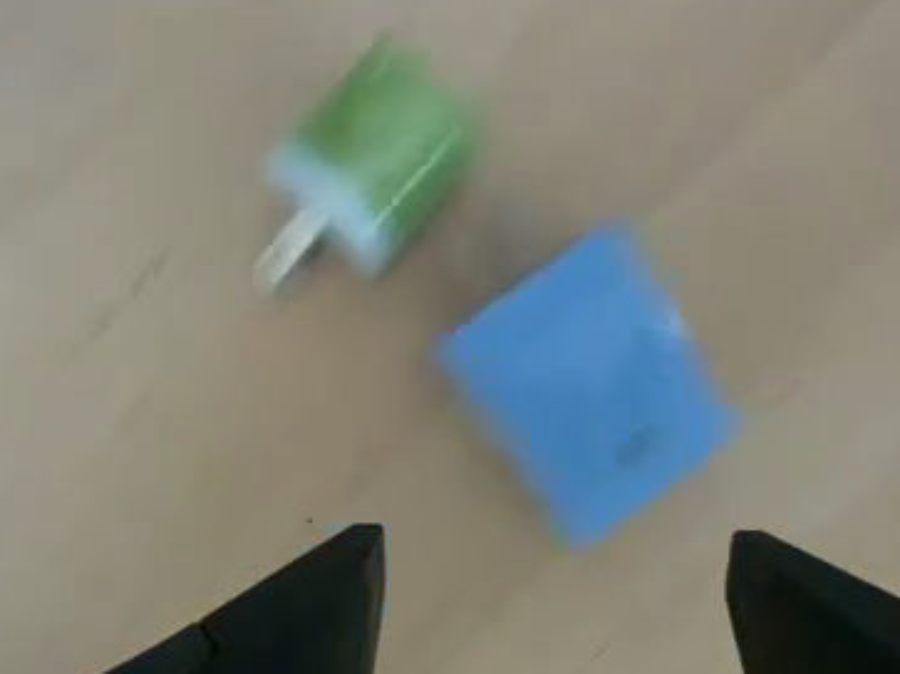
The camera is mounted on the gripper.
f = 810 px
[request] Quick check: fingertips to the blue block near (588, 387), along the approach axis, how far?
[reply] The forward offset of the blue block near (588, 387) from the gripper's fingertips along the approach axis is 0.066m.
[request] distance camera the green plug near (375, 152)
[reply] The distance from the camera to the green plug near (375, 152) is 0.154m.
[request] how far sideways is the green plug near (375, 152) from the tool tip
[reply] To line the gripper up with the green plug near (375, 152), it needs to move 0.030m to the left.
